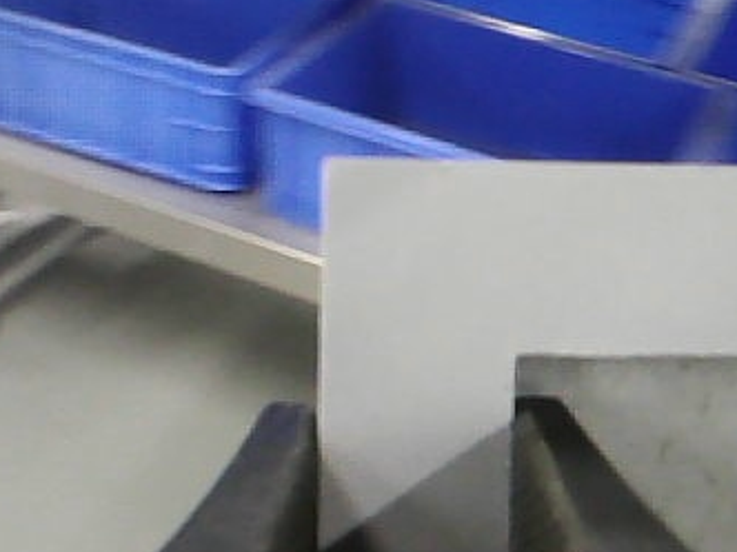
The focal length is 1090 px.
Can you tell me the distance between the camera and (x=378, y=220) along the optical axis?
0.411 ft

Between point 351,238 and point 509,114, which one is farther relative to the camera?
point 509,114

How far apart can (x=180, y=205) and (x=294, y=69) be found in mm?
205

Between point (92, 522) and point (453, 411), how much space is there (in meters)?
1.289

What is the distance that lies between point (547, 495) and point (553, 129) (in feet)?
4.320

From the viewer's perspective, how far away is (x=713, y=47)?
138.3cm

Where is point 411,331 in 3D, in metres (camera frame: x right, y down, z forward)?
(0.005, 0.006, 0.127)

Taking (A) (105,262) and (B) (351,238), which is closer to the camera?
(B) (351,238)

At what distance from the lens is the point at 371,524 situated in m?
0.124

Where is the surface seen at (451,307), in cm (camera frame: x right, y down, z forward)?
(1.0, 0.4, 13.0)

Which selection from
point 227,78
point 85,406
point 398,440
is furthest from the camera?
point 85,406

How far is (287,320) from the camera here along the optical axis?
1.636 m

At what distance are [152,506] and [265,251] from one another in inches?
14.58

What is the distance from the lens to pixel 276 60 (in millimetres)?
1216

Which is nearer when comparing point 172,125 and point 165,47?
point 172,125

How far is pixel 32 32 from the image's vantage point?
1.256 meters

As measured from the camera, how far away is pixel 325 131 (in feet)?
3.785

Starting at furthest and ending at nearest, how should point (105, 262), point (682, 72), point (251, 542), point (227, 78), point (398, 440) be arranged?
point (105, 262) → point (682, 72) → point (227, 78) → point (398, 440) → point (251, 542)

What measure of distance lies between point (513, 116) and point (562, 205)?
1.295 metres

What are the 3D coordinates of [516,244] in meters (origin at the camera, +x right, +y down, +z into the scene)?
(0.018, -0.004, 0.131)

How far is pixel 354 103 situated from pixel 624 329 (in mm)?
1256

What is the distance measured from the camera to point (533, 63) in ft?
4.430

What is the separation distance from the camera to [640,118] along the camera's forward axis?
4.349ft
